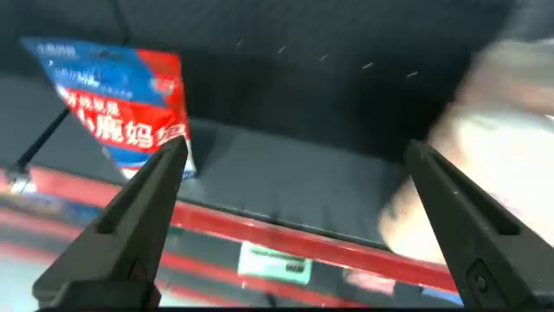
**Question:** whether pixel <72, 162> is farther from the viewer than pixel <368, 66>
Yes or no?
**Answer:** no

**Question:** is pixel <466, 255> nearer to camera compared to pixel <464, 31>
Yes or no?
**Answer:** yes

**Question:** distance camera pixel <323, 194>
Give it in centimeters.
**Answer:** roughly 38 cm

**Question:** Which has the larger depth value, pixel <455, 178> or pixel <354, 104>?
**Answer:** pixel <354, 104>

